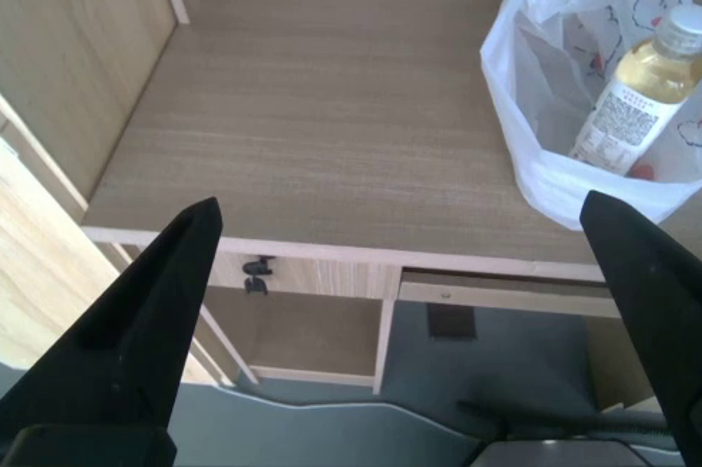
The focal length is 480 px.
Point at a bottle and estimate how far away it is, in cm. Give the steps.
Pixel: (661, 67)
Endpoints: (618, 65), (675, 110)
Apparent size = √((675 − 618)² + (110 − 65)²) = 73 px
Actual size ≈ 5.7 cm
Depth = focal length × actual size / apparent size = 480 × 5.7 / 73 = 37.5 cm
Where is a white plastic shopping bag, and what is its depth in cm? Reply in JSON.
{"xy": [581, 10], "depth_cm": 57.4}
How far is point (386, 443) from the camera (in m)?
0.972
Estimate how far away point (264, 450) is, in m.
0.964
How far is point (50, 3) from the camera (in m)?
0.393
